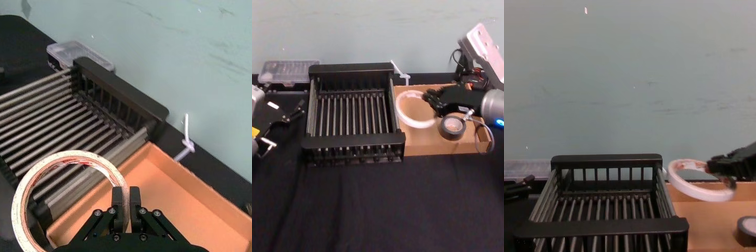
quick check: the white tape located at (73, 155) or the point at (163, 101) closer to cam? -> The white tape located at (73, 155).
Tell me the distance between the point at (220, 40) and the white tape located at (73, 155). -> 0.265 m.
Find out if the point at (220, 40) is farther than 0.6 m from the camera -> No.
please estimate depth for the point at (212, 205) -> 0.308 m.
